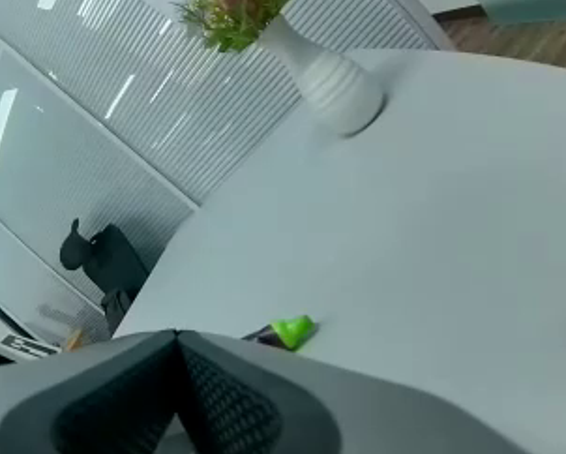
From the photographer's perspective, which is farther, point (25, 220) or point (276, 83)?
point (25, 220)

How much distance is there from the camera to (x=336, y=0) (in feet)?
2.661

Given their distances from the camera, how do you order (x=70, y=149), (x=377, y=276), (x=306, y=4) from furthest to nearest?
(x=70, y=149)
(x=306, y=4)
(x=377, y=276)

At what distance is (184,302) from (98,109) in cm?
95.9

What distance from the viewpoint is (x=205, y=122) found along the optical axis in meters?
1.010

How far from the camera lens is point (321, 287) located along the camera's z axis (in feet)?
0.927

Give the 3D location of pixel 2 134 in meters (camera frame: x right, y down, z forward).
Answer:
(-1.434, -0.479, 0.956)

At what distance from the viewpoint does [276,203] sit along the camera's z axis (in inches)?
20.31

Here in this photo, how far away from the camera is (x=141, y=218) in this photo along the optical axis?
4.058 ft

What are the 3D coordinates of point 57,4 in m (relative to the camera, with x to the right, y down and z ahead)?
(-0.842, -0.912, 0.690)

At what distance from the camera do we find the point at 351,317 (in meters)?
0.230

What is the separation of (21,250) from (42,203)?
543 mm

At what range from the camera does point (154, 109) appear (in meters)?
0.971

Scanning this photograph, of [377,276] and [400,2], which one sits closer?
[377,276]

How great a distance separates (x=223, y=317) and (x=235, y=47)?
1.273 ft

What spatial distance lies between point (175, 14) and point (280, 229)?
893 millimetres

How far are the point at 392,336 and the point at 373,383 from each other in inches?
5.03

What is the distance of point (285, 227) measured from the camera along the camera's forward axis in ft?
1.399

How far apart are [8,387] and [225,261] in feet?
1.563

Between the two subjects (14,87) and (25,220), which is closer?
(14,87)

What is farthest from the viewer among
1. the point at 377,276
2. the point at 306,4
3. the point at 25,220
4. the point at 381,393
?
the point at 25,220

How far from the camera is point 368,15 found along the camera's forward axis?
840 millimetres

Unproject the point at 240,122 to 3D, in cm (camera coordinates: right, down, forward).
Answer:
(-14.4, -38.7, 101.3)
